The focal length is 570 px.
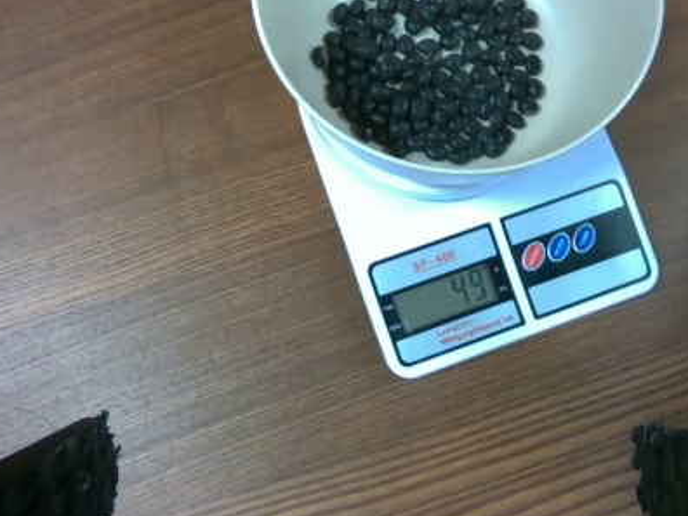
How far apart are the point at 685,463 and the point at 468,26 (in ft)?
0.820

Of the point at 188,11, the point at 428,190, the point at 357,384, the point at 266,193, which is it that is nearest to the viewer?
the point at 428,190

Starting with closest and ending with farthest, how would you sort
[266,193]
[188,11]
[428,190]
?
[428,190] < [266,193] < [188,11]

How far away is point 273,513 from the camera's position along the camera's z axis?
0.959 ft

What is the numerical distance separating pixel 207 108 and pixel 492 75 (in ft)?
0.530

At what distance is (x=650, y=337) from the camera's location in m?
0.294

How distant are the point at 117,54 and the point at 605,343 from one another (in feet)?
1.060

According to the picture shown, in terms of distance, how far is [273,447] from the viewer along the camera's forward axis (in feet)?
0.976

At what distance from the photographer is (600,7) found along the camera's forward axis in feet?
0.824

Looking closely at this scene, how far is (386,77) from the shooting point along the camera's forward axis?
272 millimetres

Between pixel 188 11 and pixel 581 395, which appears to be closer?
pixel 581 395

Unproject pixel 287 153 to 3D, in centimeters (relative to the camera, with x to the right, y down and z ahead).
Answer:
(-3.1, -5.9, 32.3)

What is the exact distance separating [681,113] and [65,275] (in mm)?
362

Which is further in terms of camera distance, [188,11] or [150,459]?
[188,11]

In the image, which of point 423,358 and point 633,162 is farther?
point 633,162

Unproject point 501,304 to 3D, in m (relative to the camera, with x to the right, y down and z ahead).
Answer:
(0.081, 0.024, 0.285)

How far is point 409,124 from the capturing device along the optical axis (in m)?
0.270

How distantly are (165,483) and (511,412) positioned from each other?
18.3 cm

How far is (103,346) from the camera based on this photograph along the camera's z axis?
312 millimetres

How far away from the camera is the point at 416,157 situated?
0.895 feet

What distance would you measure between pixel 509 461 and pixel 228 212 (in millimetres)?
202

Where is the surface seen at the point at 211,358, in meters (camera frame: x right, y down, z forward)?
(-0.070, 0.053, 0.307)

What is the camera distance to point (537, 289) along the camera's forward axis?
28.5 cm
